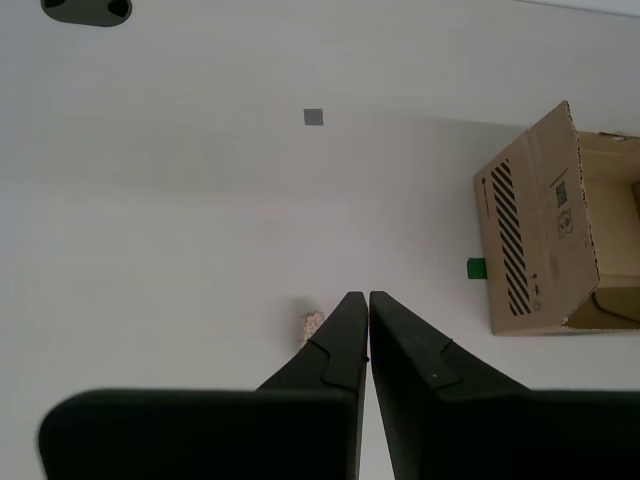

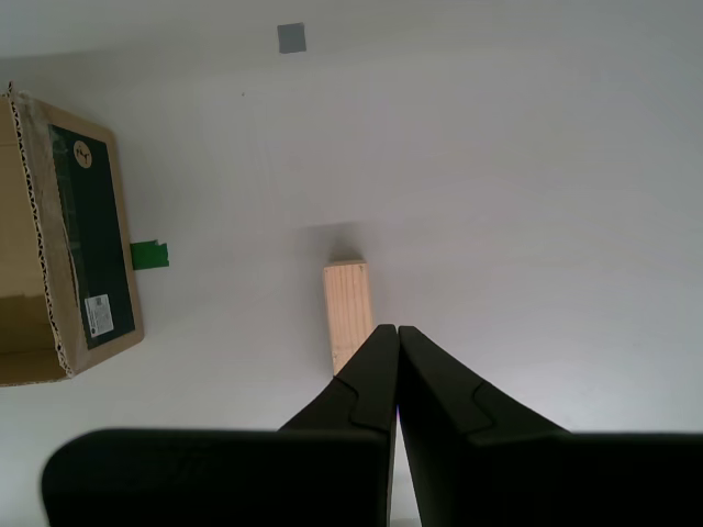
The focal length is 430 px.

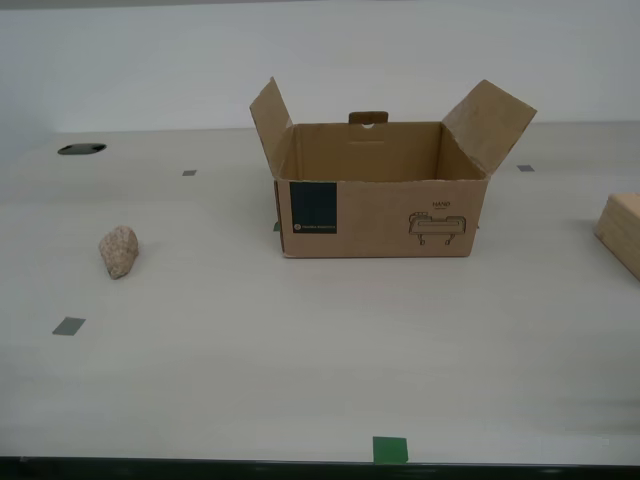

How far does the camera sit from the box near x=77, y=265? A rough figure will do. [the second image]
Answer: around 317 mm
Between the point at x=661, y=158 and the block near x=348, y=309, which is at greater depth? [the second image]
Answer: the point at x=661, y=158
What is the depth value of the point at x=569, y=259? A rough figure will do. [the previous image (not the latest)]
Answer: around 409 mm
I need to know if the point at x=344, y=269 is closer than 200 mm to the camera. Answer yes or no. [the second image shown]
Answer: no
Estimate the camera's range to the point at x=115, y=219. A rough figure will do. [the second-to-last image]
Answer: around 377 mm
